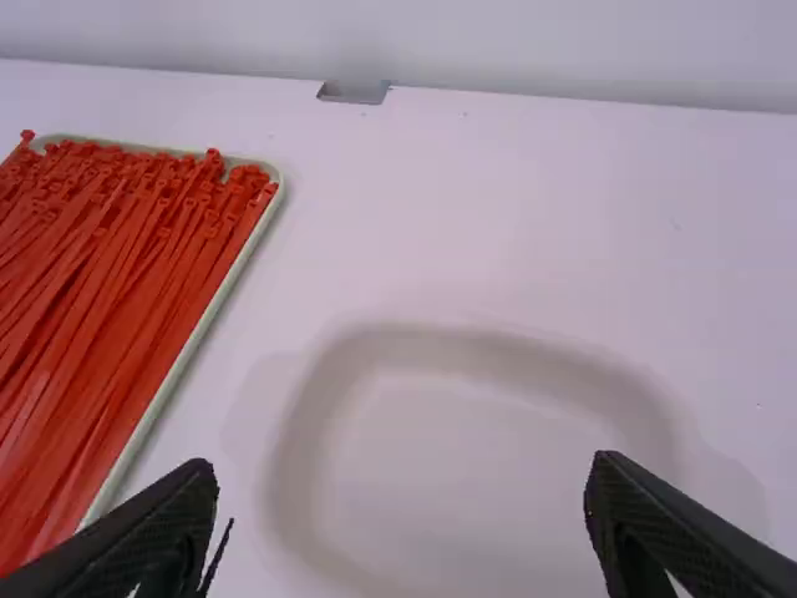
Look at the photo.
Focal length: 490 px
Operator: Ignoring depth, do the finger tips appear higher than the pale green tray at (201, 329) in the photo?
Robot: No.
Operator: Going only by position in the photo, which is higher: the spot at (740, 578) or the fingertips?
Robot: The fingertips.
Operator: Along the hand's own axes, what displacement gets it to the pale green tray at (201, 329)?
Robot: 12.6 centimeters left, 7.5 centimeters down, 19.7 centimeters forward.
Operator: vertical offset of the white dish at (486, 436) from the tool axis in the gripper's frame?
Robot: 10.4 centimeters down.
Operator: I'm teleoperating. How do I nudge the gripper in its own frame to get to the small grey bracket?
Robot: 4.5 centimeters left, 5.3 centimeters up, 43.5 centimeters forward.
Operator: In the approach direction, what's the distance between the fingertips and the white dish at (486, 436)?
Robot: About 13.3 centimeters.
